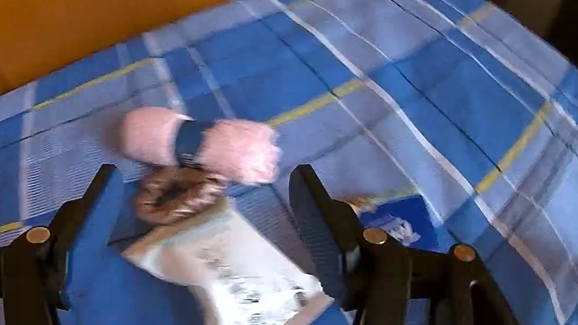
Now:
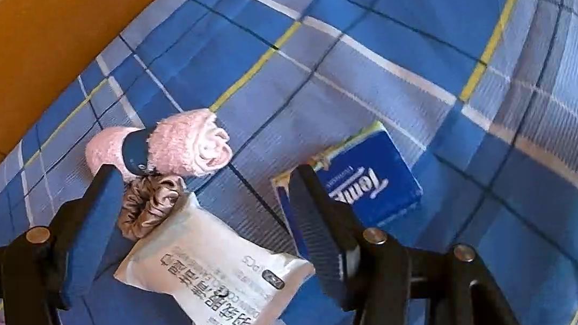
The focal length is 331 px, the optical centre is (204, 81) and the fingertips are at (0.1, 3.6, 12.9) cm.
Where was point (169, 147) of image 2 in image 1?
[228, 147]
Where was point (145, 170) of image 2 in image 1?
[189, 160]
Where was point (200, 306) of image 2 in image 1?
[231, 306]
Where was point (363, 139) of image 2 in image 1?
[404, 197]
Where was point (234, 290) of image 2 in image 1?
[264, 299]
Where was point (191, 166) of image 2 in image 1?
[242, 172]
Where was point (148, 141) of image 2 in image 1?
[203, 134]
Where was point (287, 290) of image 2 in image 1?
[309, 311]
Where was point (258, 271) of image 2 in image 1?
[289, 285]
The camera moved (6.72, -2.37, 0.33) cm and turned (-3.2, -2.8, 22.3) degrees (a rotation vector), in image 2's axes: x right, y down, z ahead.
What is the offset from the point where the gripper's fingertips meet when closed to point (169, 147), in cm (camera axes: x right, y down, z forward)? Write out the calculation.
Same point in image 1: (228, 147)
Lens distortion: small
Without the rotation = (228, 147) rotated by (3.2, 2.8, -22.3) degrees = (263, 112)
Parallax in x = 263 − 169 = 94 px
Pixels from centre = 263 − 204 = 59 px
Depth = (focal length × move right − pixels from centre × move ahead) / parallax = (331 × 6.72 − 59 × 0.33) / 94 = (2224.32 − 19.47) / 94 = 2204.85 / 94 = 23.5 cm
Right of the camera = (x − centre x) × depth / focal length = (169 − 204) × 23.5 / 331 = -2.5 cm
Down from the camera = (y − centre y) × depth / focal length = (147 − 81) × 23.5 / 331 = 4.7 cm
Offset = (right, down, depth) − fingertips = (-2.5, 4.7, 23.5) − (0.1, 3.6, 12.9) = (-2.6, 1.1, 10.6) cm
Between the fingers? no
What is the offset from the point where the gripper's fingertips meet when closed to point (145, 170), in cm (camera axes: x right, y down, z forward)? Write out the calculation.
Same point in image 1: (189, 160)
Lens distortion: small
Without the rotation = (189, 160) rotated by (3.2, 2.8, -22.3) degrees = (232, 138)
Parallax in x = 232 − 145 = 87 px
Pixels from centre = 232 − 204 = 28 px
Depth = (focal length × move right − pixels from centre × move ahead) / parallax = (331 × 6.72 − 28 × 0.33) / 87 = (2224.32 − 9.24) / 87 = 2215.08 / 87 = 25.5 cm
Right of the camera ≈ -4.7 cm
Down from the camera ≈ 7.1 cm
Offset = (right, down, depth) − fingertips = (-4.7, 7.1, 25.5) − (0.1, 3.6, 12.9) = (-4.8, 3.5, 12.6) cm
Between the fingers? no
